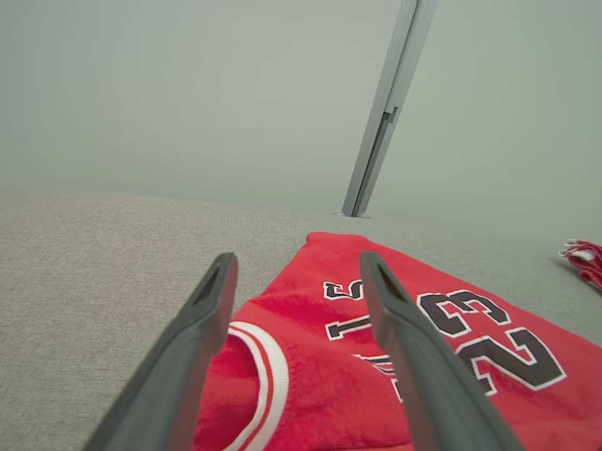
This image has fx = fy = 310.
Please report how much more distance separates the camera from the point at (124, 33) than from the point at (552, 256). Tell me briefly. Roughly 0.075 metres farther from the camera.
Please report how much more distance separates the camera from the point at (489, 198) than from the point at (337, 40). Tell me briefly. Roughly 0.218 metres farther from the camera.
Please report how much more distance separates the camera from the point at (487, 33) than from the point at (269, 434). Tell me briefly. Roughly 0.476 metres farther from the camera.
From the camera, how far is the point at (61, 47)? Tell me briefly. Maybe 0.540 metres.
